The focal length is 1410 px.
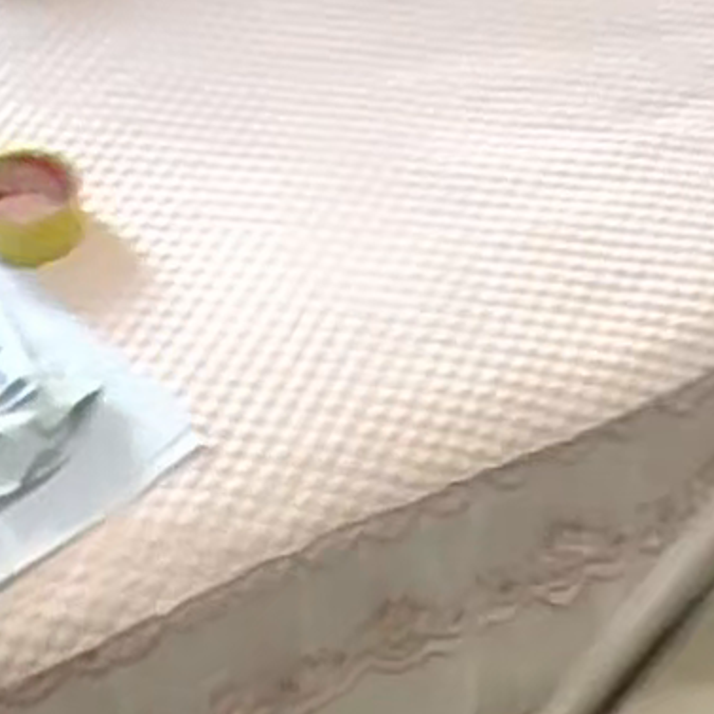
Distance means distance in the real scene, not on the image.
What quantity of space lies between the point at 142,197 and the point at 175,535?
31.5 centimetres

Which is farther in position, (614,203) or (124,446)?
(614,203)

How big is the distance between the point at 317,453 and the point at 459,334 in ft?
0.524

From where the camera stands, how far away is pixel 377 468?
102.2 centimetres

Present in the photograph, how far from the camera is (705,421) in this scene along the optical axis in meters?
1.138

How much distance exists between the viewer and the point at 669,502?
117.4 centimetres

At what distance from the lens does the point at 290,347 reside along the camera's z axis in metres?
1.069

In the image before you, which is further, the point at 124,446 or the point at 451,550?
the point at 451,550

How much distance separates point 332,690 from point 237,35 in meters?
0.580

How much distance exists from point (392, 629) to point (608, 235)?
1.195ft

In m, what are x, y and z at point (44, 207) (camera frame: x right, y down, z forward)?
(-0.248, -0.119, 1.102)

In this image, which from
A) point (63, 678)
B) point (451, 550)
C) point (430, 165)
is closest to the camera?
point (63, 678)

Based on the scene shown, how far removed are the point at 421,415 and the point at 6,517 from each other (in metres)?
0.312

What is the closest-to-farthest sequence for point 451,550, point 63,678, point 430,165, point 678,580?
point 678,580, point 63,678, point 451,550, point 430,165

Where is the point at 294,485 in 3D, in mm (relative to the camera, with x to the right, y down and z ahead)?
(-45, 91, 1003)

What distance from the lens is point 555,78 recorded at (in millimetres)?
1271

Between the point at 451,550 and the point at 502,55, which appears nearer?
the point at 451,550

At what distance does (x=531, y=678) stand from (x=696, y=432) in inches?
10.30

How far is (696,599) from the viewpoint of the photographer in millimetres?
611

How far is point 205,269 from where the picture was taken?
1.106 metres

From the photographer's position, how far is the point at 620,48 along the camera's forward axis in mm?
1294

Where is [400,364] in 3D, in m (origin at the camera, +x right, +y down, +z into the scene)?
(0.032, 0.006, 1.078)

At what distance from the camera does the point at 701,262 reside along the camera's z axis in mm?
1169
